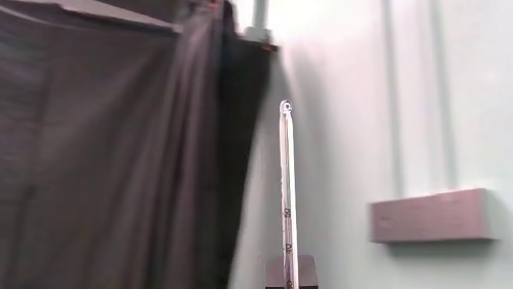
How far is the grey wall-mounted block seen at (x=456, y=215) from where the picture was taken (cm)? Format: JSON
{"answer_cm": 71.9}
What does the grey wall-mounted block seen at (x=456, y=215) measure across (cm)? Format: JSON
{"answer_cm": 8.5}
